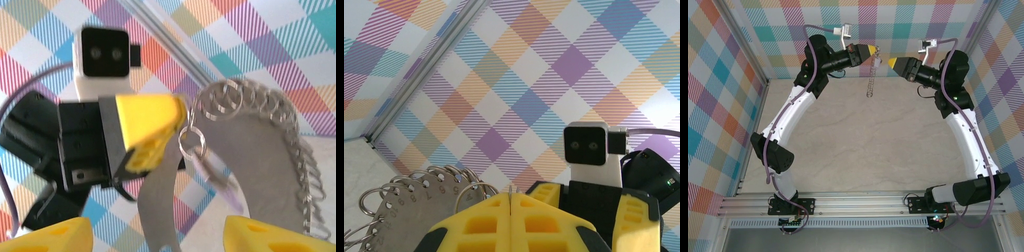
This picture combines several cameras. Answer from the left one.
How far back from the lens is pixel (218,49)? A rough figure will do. 74cm
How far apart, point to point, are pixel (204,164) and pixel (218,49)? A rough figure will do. 66cm
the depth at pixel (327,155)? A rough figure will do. 67cm
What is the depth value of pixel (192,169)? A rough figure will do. 91cm
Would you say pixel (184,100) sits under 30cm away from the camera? yep
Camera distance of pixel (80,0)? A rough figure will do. 75cm
